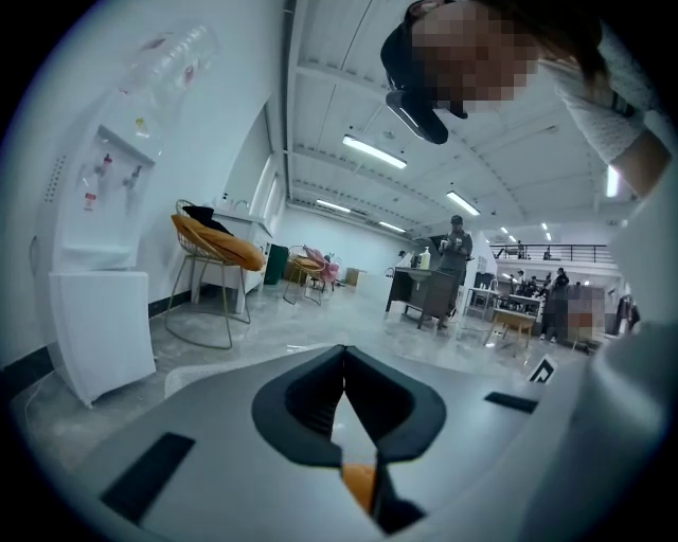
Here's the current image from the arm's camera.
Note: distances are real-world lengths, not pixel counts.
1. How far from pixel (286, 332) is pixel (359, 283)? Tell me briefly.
349 cm or so.
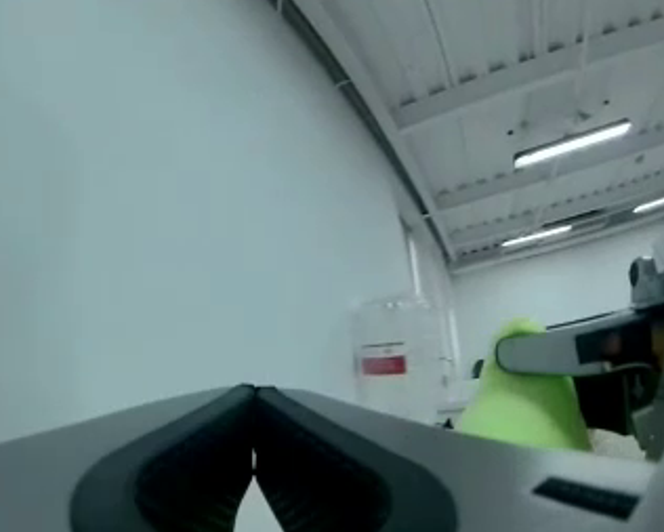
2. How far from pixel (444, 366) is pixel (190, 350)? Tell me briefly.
226 cm or so.
